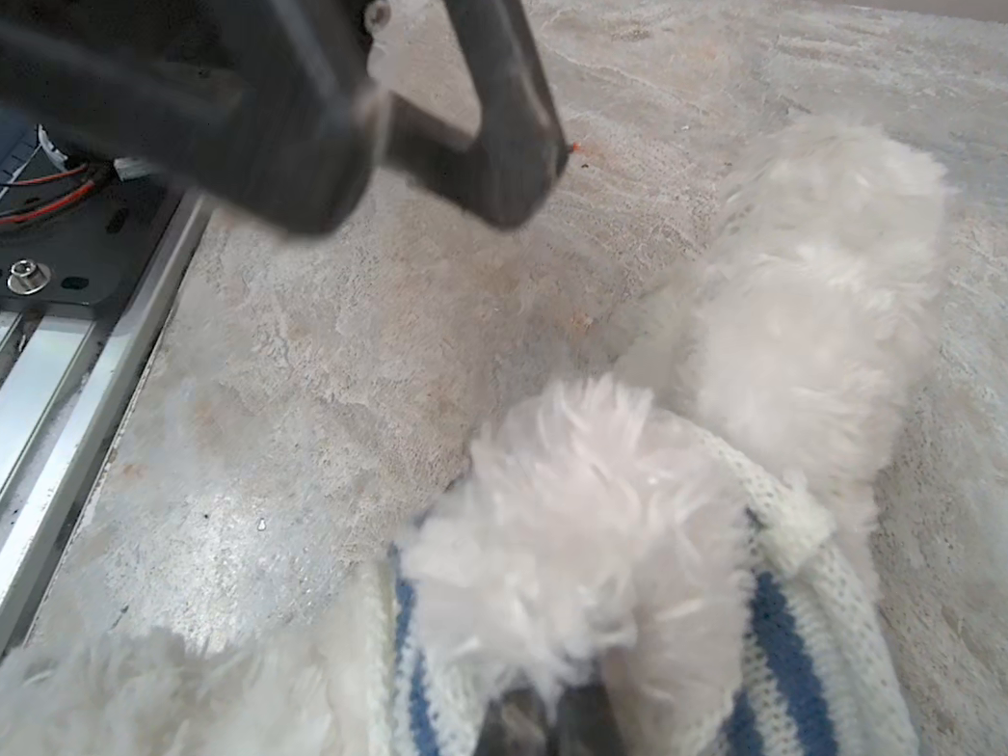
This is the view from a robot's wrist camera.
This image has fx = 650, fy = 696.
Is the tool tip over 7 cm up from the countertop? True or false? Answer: true
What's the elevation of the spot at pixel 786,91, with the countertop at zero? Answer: around 0.0 cm
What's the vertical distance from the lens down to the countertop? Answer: around 23.9 cm
